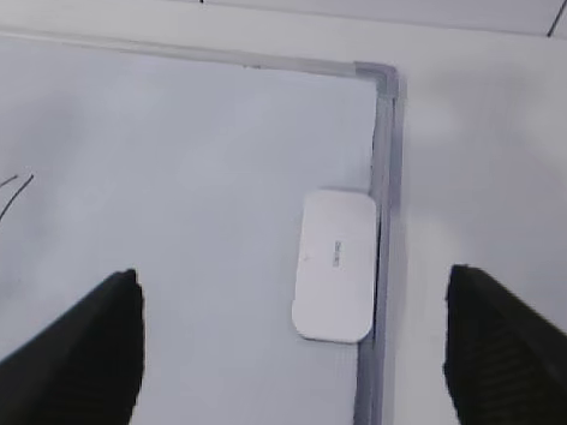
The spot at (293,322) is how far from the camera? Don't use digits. Forty-five centimetres.
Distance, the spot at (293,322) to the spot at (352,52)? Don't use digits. Thirty-three centimetres.
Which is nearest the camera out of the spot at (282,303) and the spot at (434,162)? The spot at (282,303).
